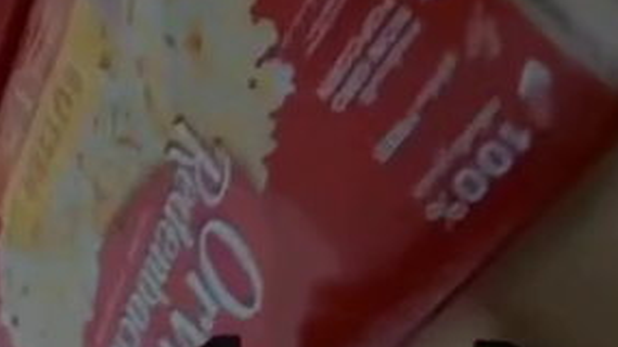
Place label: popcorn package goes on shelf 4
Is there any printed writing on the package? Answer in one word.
Yes
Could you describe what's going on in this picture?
A mostly red Orville Redenbacher's package fills most of the view, tilted at an angle, with a picture of popcorn and the word "butter" on a yellow area. The image is dim and blurry, and a plain tan or beige surface shows at the lower right.
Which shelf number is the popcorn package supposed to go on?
Shelf 4
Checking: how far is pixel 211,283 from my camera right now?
Around 4.6 inches
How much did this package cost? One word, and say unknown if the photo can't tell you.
Unknown
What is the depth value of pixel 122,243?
Around 5.2 inches
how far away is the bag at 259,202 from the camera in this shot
Around 4.2 inches
